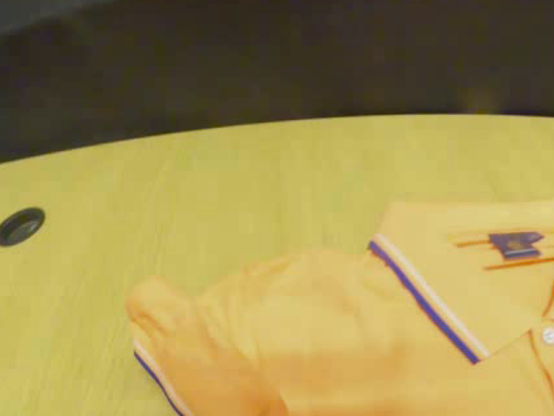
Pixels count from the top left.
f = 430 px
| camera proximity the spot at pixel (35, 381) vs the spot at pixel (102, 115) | spot at pixel (35, 381) |
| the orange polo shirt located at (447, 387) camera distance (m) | 0.191 |
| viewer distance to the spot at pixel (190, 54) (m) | 0.431 |
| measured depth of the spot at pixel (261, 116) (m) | 0.480 |
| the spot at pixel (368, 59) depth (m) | 0.441 |
